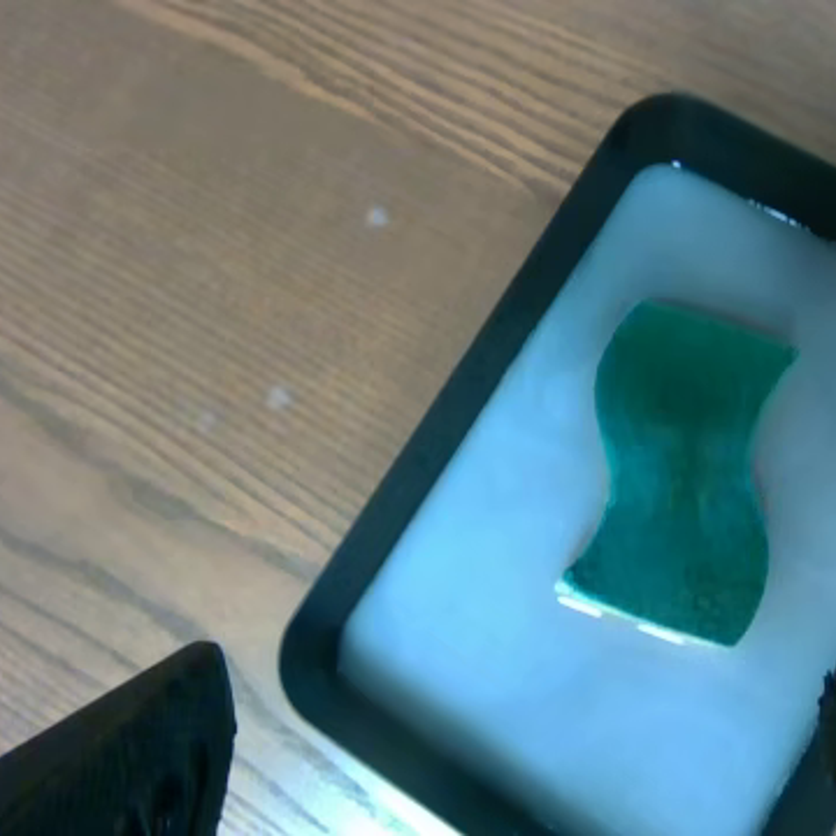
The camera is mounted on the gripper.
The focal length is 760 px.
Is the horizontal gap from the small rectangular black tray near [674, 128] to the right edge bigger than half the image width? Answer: no
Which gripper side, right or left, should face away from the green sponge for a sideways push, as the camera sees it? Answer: left
